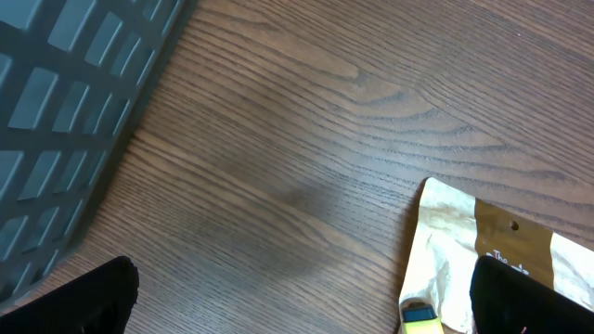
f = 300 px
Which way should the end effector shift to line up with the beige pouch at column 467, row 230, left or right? Right
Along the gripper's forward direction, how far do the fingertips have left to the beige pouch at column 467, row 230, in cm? 11.2 centimeters
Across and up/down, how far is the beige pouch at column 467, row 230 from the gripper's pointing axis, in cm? Right 12.8 centimeters, then down 7.0 centimeters
